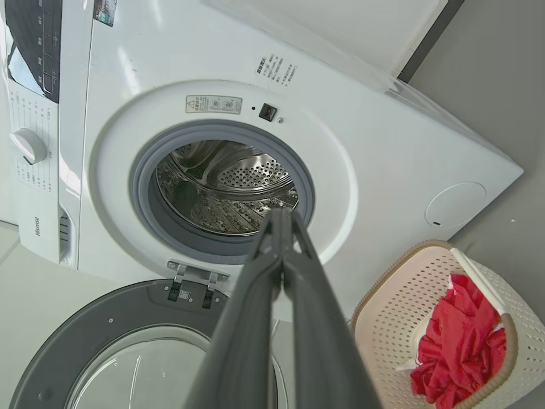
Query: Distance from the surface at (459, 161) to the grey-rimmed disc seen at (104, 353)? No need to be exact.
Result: 70 cm
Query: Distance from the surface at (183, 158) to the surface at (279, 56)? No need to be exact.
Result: 61 cm
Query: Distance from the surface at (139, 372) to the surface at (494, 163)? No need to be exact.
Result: 73 cm
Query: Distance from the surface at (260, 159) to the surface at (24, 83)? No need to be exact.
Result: 58 cm
